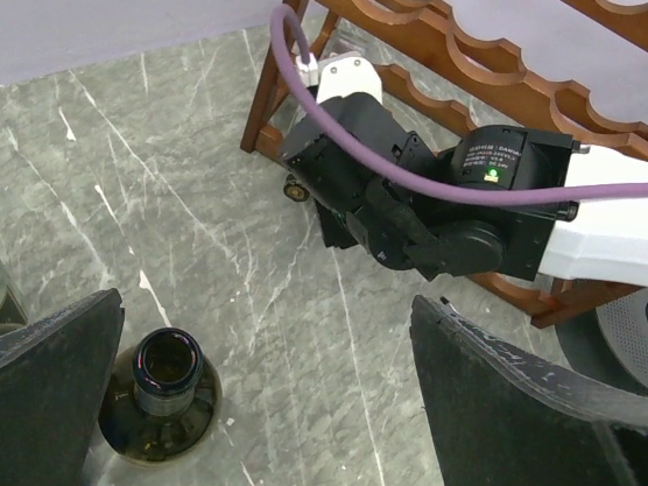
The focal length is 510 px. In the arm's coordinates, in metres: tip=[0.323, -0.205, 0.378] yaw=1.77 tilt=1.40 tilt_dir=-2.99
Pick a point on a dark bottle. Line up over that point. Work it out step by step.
Dark bottle: at (163, 389)
Where the gripper would land: (201, 410)
Offset right in the picture ≈ -0.024 m
Offset up in the picture ≈ -0.009 m (as if seen from straight overhead; perspective puts the point's pixel above the landing spot)
Picture right, in the arm's axes = (cos(yaw), sin(yaw)) = (cos(1.77), sin(1.77)) = (-0.198, 0.980)
Picture up, in the arm's axes = (-sin(yaw), cos(yaw)) = (-0.980, -0.198)
Move = offset right × picture right + offset up × picture up = -0.024 × (-0.198, 0.980) + (-0.009) × (-0.980, -0.198) = (0.014, -0.022) m
New position = tip + move = (0.323, -0.205) + (0.014, -0.022) = (0.337, -0.227) m
Length of the move = √(0.014² + (-0.022)²) = 0.026 m
Lined up already (within 0.02 m)? 0.026 ≥ 0.02, so no
